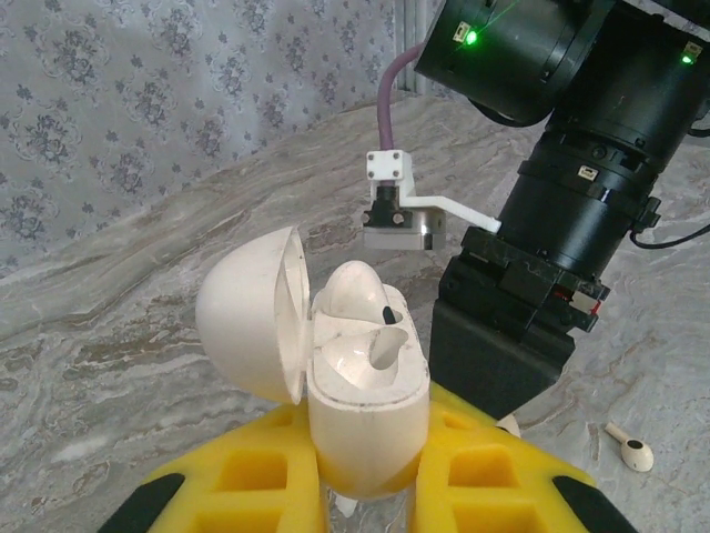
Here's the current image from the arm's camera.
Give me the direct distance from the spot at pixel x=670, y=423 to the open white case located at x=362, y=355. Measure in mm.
The distance is about 279 mm.
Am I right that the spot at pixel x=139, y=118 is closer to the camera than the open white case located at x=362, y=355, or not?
Nope
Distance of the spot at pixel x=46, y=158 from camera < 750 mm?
Yep
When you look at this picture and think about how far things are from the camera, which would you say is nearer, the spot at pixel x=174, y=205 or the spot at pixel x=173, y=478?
Closer: the spot at pixel x=173, y=478
